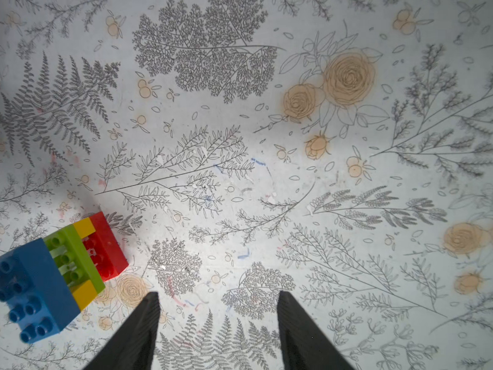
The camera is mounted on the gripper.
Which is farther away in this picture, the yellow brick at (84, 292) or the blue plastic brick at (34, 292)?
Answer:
The farther one is the yellow brick.
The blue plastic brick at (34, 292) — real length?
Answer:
Maybe 6.2cm.
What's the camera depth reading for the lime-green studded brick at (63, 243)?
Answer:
Depth: 17.3cm.
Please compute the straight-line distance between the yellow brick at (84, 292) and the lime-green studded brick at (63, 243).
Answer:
Around 4.1cm, point to point.
